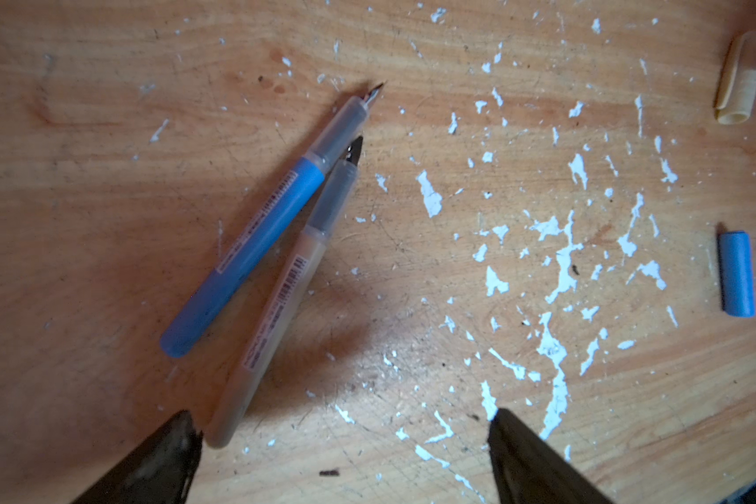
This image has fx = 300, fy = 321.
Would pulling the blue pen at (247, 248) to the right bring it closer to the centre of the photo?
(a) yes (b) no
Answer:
a
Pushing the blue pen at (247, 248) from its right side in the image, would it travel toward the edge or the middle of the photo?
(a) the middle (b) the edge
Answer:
b
